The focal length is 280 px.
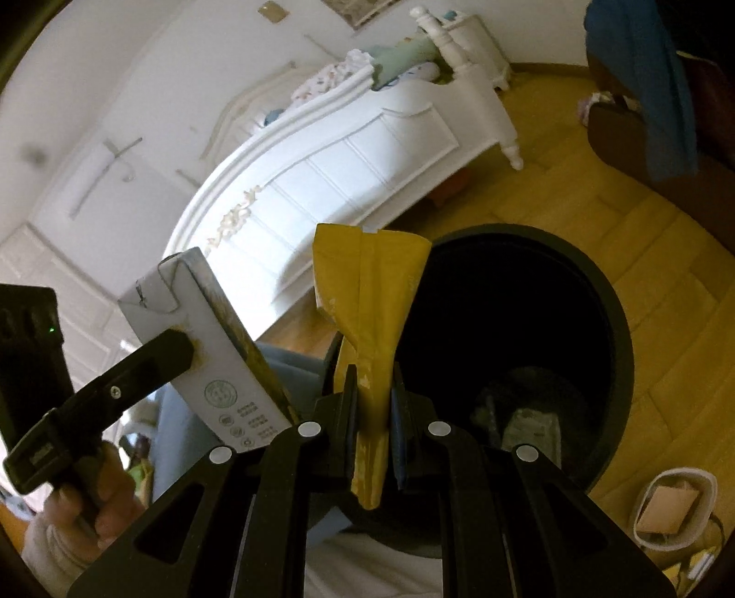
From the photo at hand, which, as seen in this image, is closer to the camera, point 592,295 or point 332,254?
point 332,254

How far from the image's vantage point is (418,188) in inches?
37.62

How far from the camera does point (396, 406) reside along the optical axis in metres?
0.094

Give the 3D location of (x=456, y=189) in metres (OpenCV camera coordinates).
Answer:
(0.368, -0.455, 1.082)

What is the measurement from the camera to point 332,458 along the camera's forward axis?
7.1cm

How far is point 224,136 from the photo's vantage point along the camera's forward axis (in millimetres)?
2256

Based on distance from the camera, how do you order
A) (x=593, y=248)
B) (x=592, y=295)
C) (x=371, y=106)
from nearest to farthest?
(x=592, y=295), (x=593, y=248), (x=371, y=106)

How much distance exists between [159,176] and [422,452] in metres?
3.480

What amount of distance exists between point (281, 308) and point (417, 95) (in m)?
0.977

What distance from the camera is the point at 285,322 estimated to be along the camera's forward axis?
1455mm

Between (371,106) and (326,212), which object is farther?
(326,212)

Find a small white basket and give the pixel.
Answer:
[676,507]

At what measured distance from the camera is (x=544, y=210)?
2.472 feet

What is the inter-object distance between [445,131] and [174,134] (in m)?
2.849

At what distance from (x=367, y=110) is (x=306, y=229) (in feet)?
1.527

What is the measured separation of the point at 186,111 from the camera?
1.979 metres

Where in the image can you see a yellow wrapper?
(372,295)

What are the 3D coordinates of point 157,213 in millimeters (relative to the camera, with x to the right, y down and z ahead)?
(-2240, -935, 2329)

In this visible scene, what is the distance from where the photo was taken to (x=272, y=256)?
1014 mm
